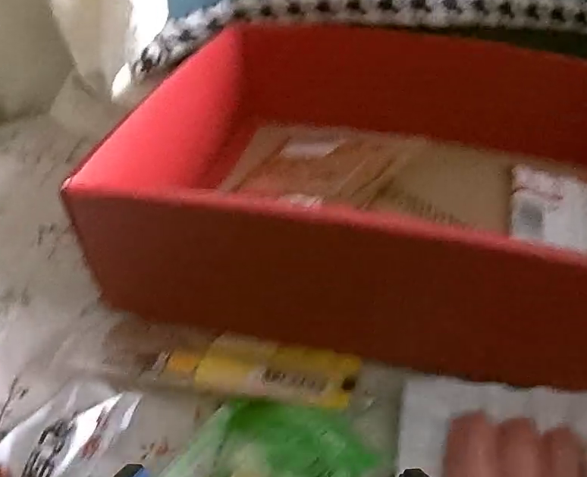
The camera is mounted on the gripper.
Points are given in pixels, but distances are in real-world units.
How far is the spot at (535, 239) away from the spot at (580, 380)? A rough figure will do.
~83 mm.
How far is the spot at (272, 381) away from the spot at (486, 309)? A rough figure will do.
~83 mm.
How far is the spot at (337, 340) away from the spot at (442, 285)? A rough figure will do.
~51 mm.
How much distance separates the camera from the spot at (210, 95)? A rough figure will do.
~306 mm.
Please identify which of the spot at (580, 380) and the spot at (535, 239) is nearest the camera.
The spot at (580, 380).
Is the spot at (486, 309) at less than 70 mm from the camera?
No.
